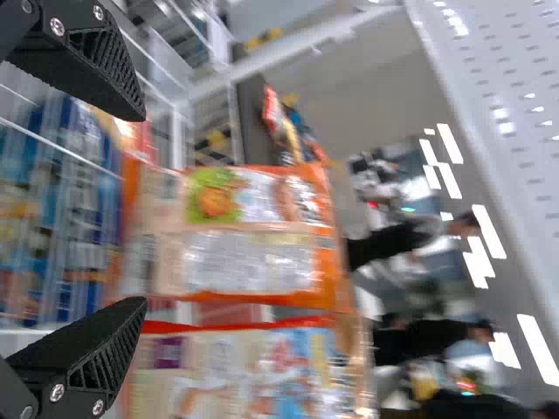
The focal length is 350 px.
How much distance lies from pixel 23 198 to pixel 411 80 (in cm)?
205.8

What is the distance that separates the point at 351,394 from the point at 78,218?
32.3cm

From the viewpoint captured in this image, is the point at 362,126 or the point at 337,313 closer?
the point at 337,313

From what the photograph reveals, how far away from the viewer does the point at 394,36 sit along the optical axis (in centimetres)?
177.4

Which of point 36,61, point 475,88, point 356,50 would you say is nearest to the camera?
point 36,61

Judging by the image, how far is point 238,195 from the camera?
33.7 cm

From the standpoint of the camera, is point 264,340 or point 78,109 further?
point 78,109

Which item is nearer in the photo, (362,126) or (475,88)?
(475,88)

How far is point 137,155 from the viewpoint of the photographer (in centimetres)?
42.8

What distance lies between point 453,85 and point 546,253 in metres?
0.180

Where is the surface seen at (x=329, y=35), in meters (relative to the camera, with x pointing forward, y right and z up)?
(0.445, 0.060, 0.225)

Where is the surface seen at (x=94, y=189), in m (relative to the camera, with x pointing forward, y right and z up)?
(0.384, -0.212, 0.020)

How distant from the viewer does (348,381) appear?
11.14 inches

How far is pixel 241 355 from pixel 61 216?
0.248 metres

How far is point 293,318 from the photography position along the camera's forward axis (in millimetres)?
319

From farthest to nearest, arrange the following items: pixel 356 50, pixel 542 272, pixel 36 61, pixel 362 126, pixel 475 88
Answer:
pixel 362 126 > pixel 356 50 > pixel 475 88 > pixel 542 272 > pixel 36 61

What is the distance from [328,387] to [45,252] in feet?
1.025

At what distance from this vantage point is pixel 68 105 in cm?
39.7

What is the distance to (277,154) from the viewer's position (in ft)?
4.792

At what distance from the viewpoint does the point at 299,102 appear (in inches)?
82.26

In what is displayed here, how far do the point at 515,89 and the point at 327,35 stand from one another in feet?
0.769

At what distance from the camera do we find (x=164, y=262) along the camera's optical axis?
31.1 centimetres

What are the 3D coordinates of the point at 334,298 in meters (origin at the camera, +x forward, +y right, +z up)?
(0.312, 0.047, -0.083)
